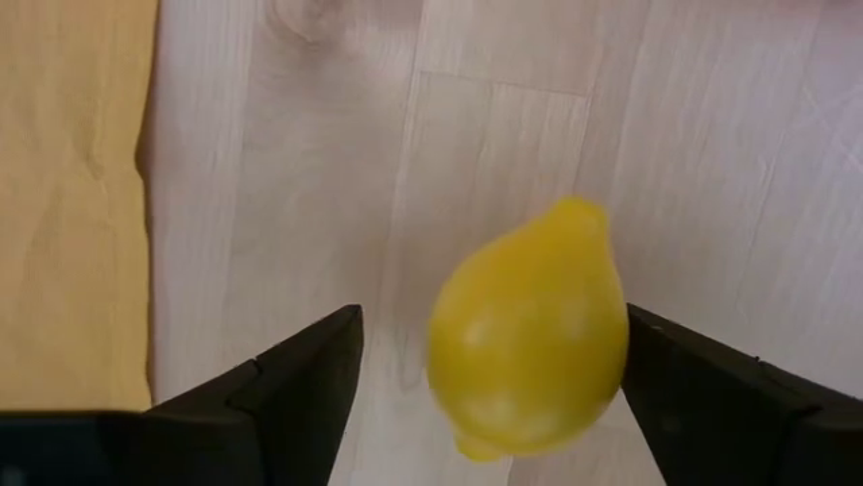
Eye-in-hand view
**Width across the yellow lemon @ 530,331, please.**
Around 45 millimeters.

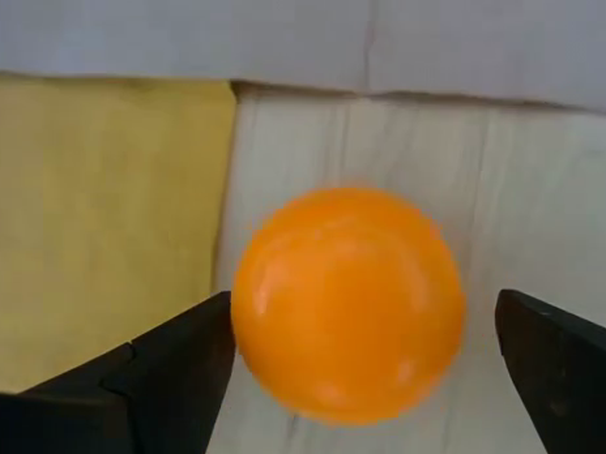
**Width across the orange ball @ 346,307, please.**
Around 50 millimeters.

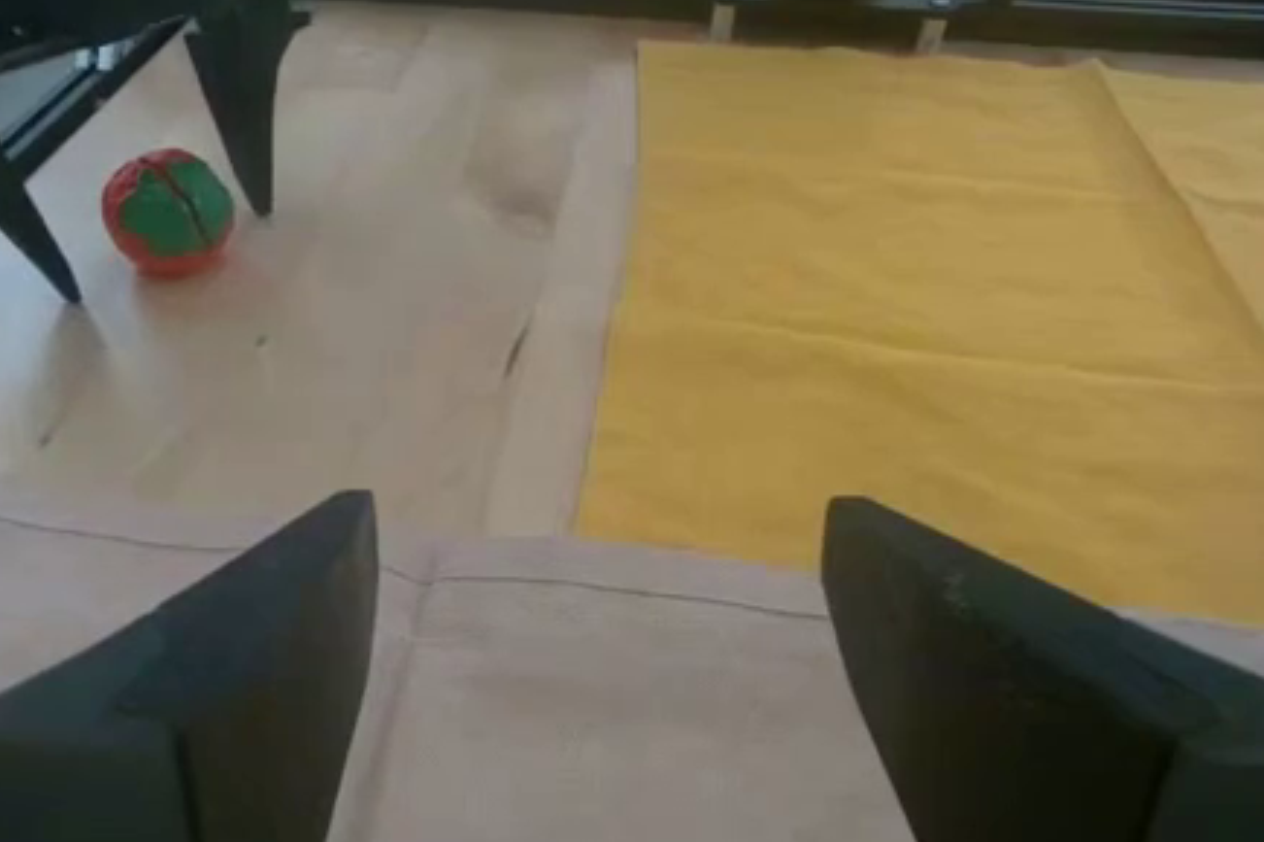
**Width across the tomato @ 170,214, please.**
Around 42 millimeters.

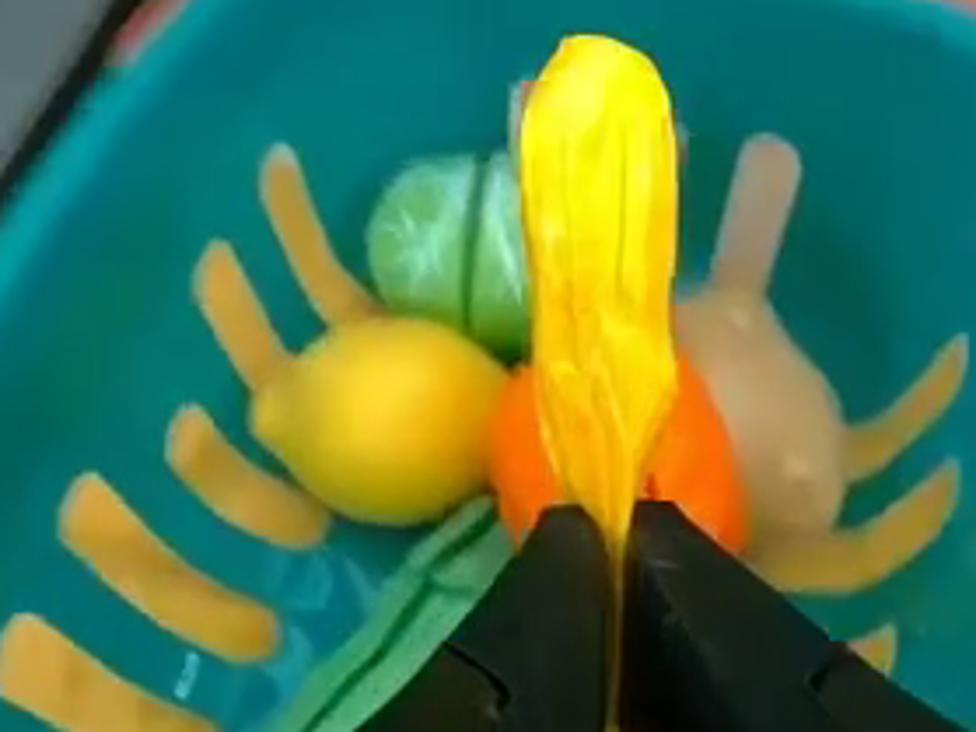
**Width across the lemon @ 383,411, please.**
Around 44 millimeters.

